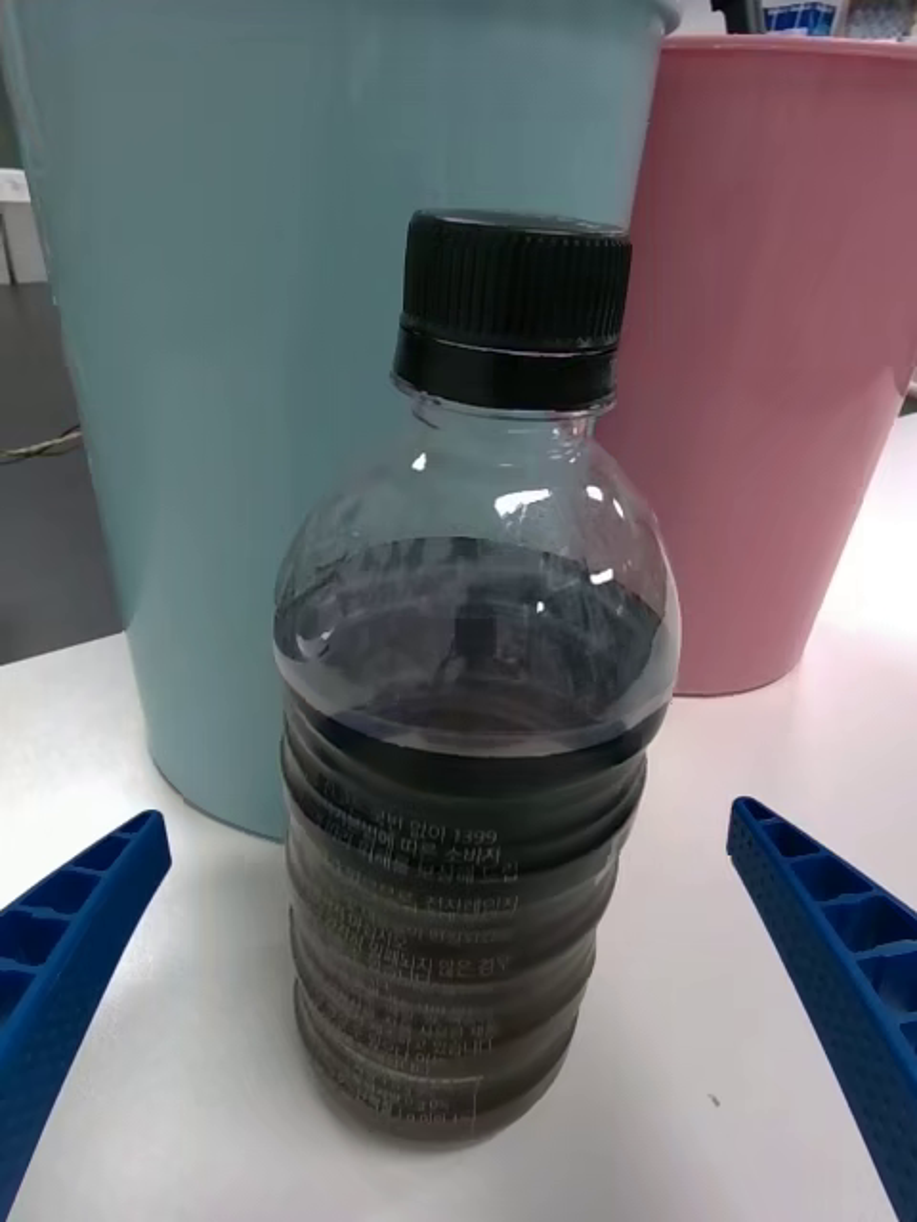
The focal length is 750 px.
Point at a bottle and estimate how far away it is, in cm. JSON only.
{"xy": [476, 673], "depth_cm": 10.2}
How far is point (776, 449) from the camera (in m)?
0.26
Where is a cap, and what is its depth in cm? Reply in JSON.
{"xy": [476, 308], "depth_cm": 9.2}
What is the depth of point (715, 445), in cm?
25.7
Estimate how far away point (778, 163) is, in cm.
21.0
